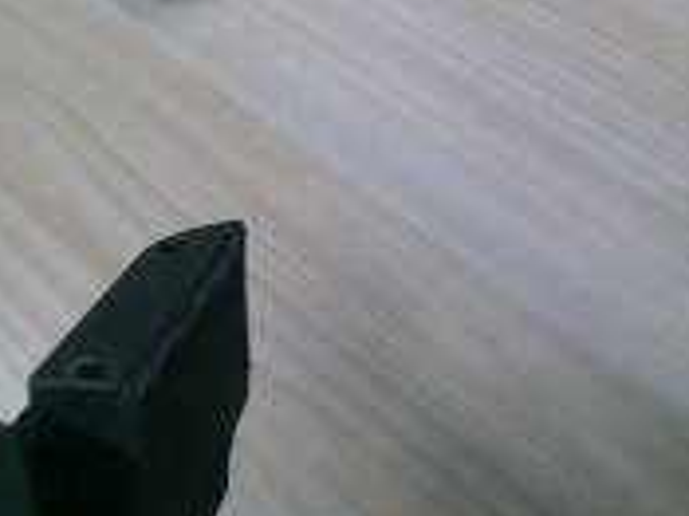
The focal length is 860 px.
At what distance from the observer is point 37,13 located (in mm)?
181

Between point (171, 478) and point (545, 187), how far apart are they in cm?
8.8

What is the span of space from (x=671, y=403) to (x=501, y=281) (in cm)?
3.2

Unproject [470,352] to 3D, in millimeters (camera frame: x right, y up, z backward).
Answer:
(20, -15, -134)

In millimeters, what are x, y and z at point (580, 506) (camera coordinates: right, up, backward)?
(34, -35, -121)

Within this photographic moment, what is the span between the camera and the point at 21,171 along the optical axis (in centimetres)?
16.6

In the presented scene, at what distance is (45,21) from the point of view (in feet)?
0.590

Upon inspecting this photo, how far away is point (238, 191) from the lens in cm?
15.4

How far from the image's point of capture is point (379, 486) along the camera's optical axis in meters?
0.129

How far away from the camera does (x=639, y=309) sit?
0.426 ft

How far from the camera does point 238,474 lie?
135 millimetres

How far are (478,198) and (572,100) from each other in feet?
0.082

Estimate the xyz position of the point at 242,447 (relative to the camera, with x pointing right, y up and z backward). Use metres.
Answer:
(-0.015, -0.029, -0.136)

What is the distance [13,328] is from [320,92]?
0.223 feet

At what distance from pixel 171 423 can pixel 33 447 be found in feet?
0.036

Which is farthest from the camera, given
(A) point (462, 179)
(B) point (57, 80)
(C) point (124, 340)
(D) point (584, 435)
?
(B) point (57, 80)

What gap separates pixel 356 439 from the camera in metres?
0.132

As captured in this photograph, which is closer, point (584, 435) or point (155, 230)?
point (584, 435)

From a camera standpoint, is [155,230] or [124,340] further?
[155,230]

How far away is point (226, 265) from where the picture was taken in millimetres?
89

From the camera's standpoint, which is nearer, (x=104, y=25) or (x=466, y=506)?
(x=466, y=506)

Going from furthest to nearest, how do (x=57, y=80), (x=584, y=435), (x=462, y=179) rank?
1. (x=57, y=80)
2. (x=462, y=179)
3. (x=584, y=435)

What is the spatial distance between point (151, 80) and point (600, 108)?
8.5 centimetres
